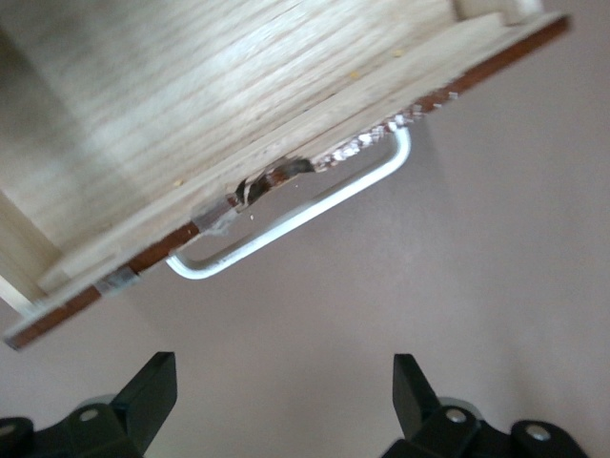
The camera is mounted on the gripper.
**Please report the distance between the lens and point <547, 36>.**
17.4 centimeters

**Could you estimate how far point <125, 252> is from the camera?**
21.4 centimeters

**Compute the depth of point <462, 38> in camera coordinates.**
21.7 centimeters

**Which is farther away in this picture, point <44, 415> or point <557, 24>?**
Point <44, 415>

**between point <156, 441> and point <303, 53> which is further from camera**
Point <156, 441>

